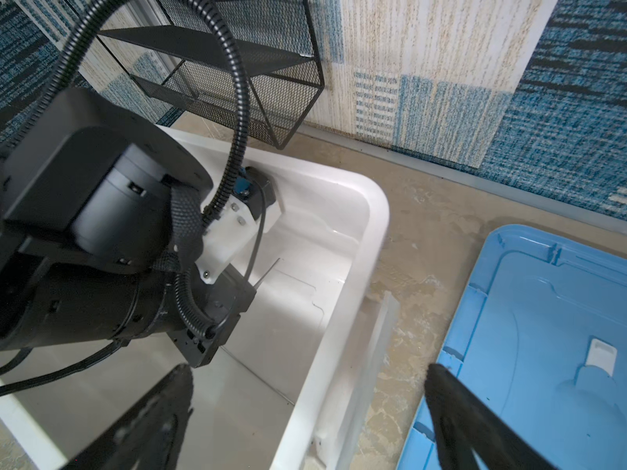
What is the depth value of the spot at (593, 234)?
31.4 cm.
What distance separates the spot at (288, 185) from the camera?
22.8 cm.
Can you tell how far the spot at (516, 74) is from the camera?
28.1 cm.
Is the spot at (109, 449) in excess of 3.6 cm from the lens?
Yes.
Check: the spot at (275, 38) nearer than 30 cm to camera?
No.
